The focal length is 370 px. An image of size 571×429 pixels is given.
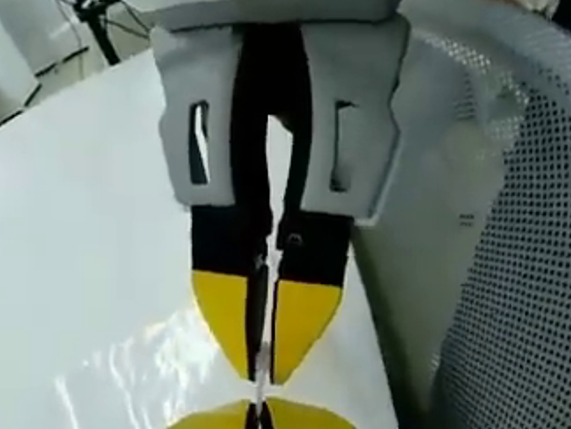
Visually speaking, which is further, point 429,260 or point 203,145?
point 429,260

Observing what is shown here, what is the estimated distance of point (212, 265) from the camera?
4.98 inches

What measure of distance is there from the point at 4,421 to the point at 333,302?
0.307 meters

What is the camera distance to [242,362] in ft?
0.429

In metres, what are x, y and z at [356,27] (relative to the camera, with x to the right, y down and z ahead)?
(0.022, -0.055, 0.100)

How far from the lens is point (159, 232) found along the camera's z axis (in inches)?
12.61

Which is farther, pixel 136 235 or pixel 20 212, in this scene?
pixel 20 212

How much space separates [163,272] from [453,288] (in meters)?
0.218

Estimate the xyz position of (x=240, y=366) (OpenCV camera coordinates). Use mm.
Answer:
(-16, 57, 132)

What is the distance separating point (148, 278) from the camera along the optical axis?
288mm

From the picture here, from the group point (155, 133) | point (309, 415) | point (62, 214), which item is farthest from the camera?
point (155, 133)

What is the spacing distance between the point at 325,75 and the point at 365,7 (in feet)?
0.083

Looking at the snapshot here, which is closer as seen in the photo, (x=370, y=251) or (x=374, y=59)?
(x=374, y=59)

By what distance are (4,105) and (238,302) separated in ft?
14.420

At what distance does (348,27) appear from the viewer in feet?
0.330

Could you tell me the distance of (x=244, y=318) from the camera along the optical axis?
12.7cm

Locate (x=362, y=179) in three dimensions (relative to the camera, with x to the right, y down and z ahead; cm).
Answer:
(2.3, -1.1, 11.2)

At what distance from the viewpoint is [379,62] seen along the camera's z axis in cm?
10.2

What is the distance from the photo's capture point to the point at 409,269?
0.791 ft

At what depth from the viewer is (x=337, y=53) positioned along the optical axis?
0.341 feet

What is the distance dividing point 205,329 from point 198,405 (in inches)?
2.16

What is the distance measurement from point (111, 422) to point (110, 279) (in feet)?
0.424

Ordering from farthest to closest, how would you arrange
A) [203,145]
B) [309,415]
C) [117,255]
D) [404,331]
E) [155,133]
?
[155,133] → [117,255] → [404,331] → [203,145] → [309,415]
